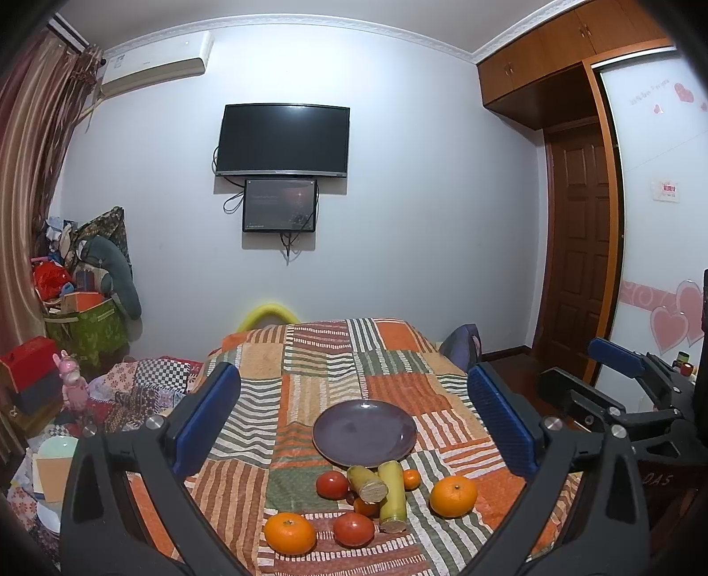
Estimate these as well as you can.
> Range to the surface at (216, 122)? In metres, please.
1.2
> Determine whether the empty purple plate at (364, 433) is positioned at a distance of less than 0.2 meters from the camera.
no
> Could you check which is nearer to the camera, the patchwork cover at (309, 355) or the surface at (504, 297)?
patchwork cover at (309, 355)
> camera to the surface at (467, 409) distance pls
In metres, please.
0.5
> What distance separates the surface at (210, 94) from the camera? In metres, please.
1.2
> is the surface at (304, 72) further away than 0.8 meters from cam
yes
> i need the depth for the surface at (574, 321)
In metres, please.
1.6
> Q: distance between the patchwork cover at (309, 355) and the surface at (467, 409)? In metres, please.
0.4
